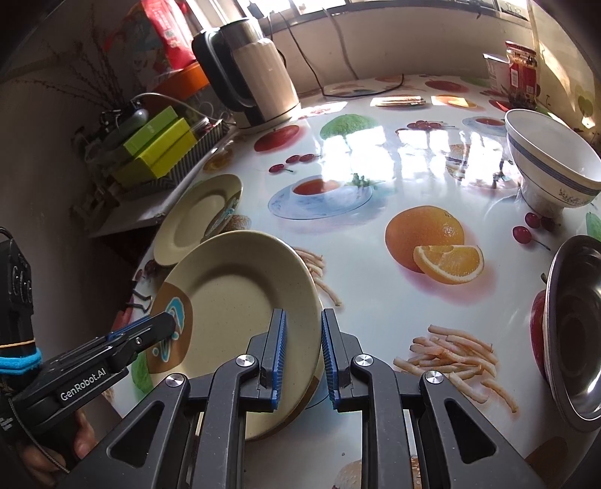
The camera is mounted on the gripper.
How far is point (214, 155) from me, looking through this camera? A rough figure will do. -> 16 inches
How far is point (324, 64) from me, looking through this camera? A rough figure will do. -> 18 inches
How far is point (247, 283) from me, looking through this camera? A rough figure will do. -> 6 inches
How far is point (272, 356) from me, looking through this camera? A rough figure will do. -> 3 inches
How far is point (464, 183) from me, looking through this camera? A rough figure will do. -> 7 inches
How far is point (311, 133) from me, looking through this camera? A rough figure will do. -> 12 inches
